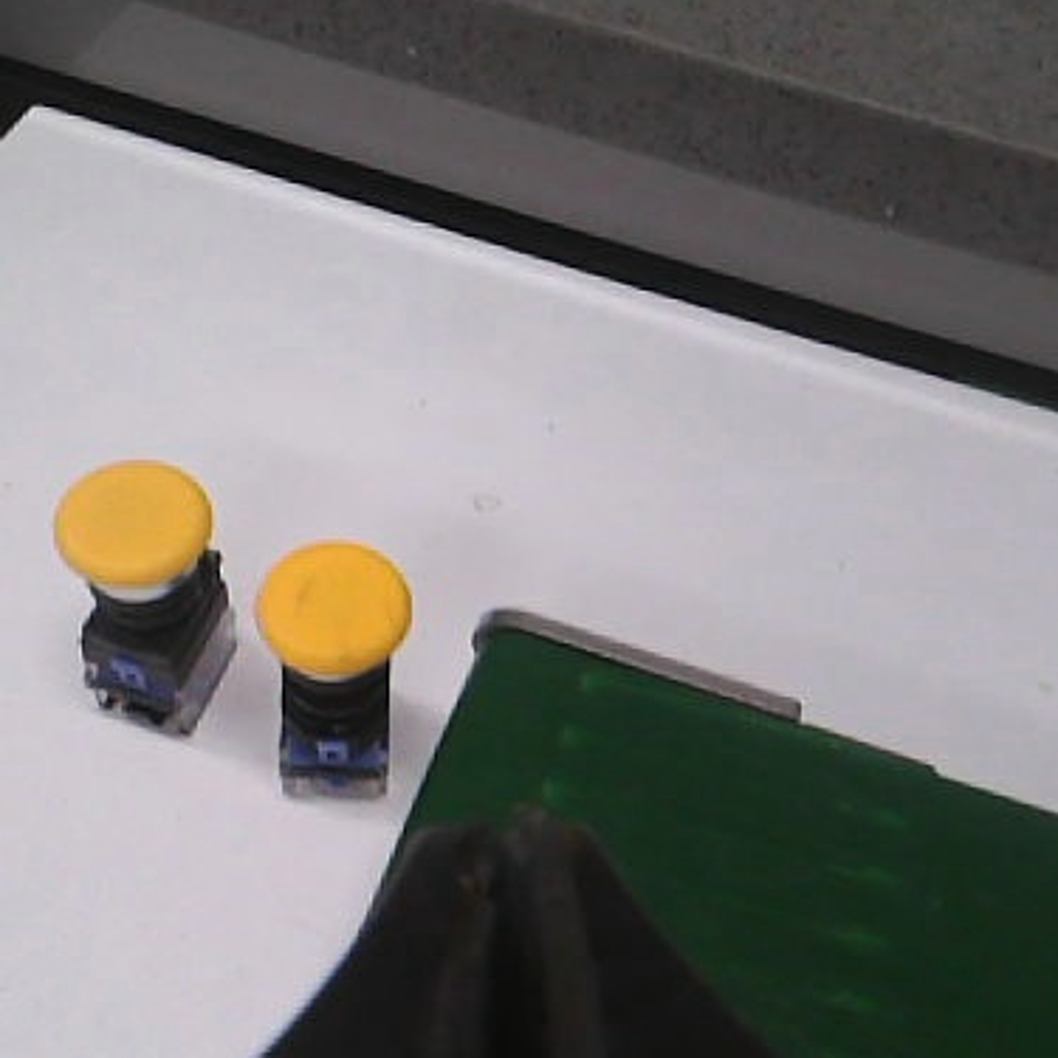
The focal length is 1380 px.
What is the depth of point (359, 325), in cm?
49.0
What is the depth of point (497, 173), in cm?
50.4
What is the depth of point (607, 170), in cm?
48.4
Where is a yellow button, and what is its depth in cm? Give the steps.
Location: (337, 607)
Opposite edges: (258, 609), (410, 609)
Apparent size = 410 - 258 = 152 px
Physical size ~ 3.7 cm
Depth = focal length * physical size / apparent size = 1380 * 3.7 / 152 = 33.6 cm
